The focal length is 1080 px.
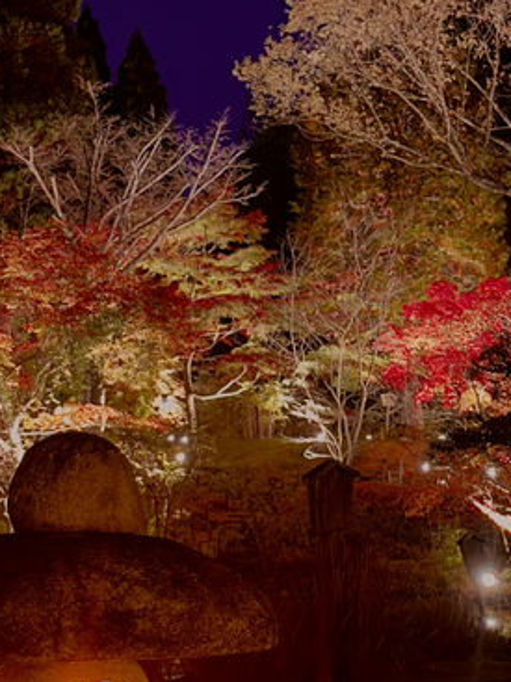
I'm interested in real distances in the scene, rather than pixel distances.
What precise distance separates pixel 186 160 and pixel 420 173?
5.07 m

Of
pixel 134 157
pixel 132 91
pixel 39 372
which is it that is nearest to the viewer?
pixel 39 372

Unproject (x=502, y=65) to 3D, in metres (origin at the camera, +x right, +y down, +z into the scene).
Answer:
(3.82, -4.24, 17.37)

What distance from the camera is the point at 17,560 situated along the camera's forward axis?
2.55 m

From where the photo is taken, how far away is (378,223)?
17.4 m

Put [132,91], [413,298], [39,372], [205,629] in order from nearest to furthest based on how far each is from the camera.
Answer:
[205,629]
[39,372]
[413,298]
[132,91]

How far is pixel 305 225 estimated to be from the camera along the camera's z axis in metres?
19.1

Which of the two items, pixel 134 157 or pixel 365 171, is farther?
pixel 365 171

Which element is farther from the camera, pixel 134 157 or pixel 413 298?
pixel 413 298

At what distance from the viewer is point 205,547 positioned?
8.96 meters

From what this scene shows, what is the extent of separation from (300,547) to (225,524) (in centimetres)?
116

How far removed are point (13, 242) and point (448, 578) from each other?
6205 mm

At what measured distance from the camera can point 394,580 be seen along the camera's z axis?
10214 millimetres

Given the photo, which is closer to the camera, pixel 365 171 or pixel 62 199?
pixel 62 199

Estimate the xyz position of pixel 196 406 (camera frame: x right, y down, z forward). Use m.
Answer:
(-1.13, 1.24, 20.40)

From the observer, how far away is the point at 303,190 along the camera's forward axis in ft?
67.5

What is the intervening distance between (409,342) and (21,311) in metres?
5.95

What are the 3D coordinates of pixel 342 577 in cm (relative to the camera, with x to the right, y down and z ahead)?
(57, 156, 709)

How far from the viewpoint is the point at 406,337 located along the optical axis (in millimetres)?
15362

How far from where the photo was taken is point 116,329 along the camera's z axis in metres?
12.3

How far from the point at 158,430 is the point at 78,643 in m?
12.4

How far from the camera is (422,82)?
1546 centimetres

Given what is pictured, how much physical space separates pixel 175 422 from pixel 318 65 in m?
6.05
